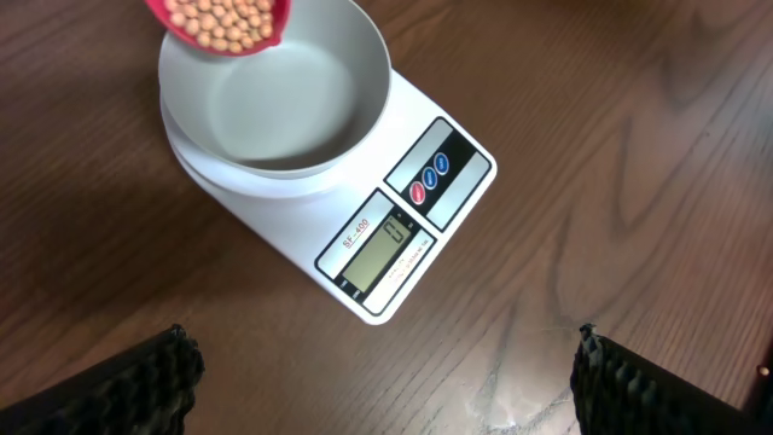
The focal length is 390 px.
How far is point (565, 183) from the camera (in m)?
0.32
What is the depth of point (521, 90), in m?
0.33
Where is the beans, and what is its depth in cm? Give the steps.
Location: (224, 22)
Endpoints: (178, 27), (272, 27)
Size in pixels = 272 - 178 = 94 px
Physical size ≈ 4.6 cm
Distance from the camera = focal length × physical size / size in pixels = 390 × 4.6 / 94 = 19.1 cm
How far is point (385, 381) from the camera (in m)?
0.26
